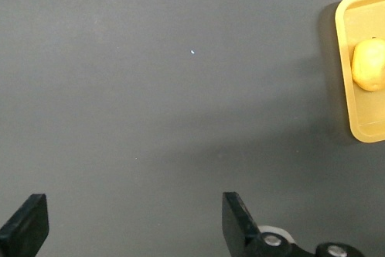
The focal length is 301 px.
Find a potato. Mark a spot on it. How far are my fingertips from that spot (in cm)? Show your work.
Where the fingertips would meet: pixel (135, 212), depth ≈ 16.4 cm
Potato: pixel (372, 63), depth ≈ 48.7 cm
Ahead = object depth - fingertip depth = 48.7 - 16.4 = 32.3 cm
Right of the fingertips ≈ 36.8 cm
Down from the fingertips ≈ -12.2 cm
Total distance = sqrt(ahead^2 + right^2 + down^2) = sqrt(32.3^2 + 36.8^2 + (-12.2)^2) = 50.5 cm
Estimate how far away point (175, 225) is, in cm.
59.7
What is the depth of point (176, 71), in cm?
55.0
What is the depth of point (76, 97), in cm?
56.1
